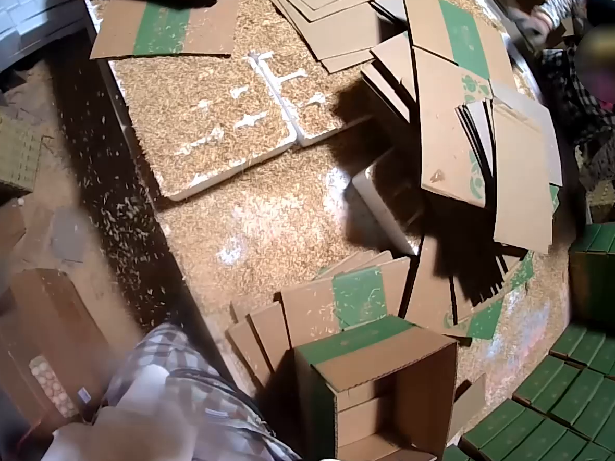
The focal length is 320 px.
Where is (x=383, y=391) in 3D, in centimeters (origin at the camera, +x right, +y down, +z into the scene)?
(16.0, 30.3, 55.0)

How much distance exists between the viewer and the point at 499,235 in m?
0.434

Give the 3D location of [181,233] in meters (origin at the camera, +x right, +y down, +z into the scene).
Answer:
(-0.217, 0.004, 0.522)

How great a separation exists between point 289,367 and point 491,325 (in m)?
0.454

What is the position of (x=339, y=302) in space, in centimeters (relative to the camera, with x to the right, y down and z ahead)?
(5.8, 12.1, 53.7)

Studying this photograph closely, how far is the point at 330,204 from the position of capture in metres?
0.602

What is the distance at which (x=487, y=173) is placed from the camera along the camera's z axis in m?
0.455

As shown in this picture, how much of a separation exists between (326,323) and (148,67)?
0.548 metres

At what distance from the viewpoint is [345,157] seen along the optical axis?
62.1cm

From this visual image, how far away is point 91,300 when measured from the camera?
3.632ft

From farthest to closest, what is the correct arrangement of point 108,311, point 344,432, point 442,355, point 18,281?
point 108,311
point 18,281
point 344,432
point 442,355

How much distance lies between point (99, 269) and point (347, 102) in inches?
46.22

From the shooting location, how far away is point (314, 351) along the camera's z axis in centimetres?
46.3

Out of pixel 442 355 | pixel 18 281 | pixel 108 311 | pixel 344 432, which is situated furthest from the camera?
pixel 108 311

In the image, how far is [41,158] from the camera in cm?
105.5

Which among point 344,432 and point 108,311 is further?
point 108,311

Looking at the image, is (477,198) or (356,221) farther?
(356,221)

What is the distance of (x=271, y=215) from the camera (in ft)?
1.891

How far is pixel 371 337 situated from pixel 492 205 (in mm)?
285

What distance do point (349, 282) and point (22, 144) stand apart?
1.379 metres

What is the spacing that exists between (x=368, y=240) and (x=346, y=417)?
1.115 ft

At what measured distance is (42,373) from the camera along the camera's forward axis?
32.13 inches
